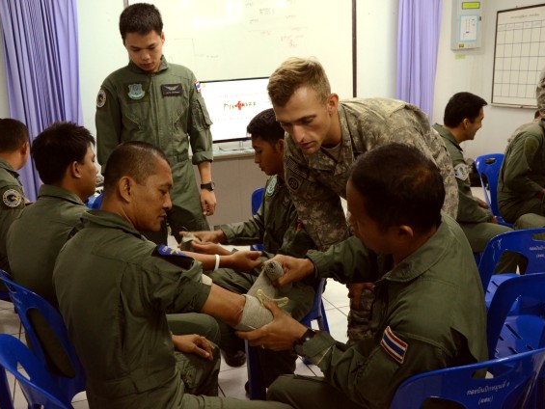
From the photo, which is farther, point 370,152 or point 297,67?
point 297,67

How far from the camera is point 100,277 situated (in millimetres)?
1298

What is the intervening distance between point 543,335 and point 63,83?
14.5 ft

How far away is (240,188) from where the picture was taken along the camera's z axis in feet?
16.3

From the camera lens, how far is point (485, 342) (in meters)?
1.23

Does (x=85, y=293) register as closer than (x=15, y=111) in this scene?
Yes

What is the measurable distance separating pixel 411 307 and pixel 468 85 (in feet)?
19.7

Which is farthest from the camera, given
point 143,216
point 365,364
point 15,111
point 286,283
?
point 15,111

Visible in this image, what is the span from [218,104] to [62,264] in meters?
3.71

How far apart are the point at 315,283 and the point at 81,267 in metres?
1.05

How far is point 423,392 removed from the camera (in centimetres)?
109

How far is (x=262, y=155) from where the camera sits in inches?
91.5

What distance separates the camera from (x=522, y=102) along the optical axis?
5746 mm

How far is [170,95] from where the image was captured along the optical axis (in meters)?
2.88

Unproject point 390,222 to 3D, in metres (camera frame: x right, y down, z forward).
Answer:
(0.28, 0.04, 1.20)

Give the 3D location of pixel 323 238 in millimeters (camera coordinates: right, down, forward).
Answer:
(212, 142, 2084)

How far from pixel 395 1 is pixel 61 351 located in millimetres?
5340

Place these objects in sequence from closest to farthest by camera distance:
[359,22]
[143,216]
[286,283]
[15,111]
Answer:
[143,216]
[286,283]
[15,111]
[359,22]

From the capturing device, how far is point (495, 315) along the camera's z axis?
1682 millimetres

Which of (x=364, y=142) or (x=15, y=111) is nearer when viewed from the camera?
(x=364, y=142)

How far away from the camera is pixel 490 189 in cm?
378

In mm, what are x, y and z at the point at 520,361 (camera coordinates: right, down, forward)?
(553, 350, 1129)

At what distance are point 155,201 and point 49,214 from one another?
0.66 metres
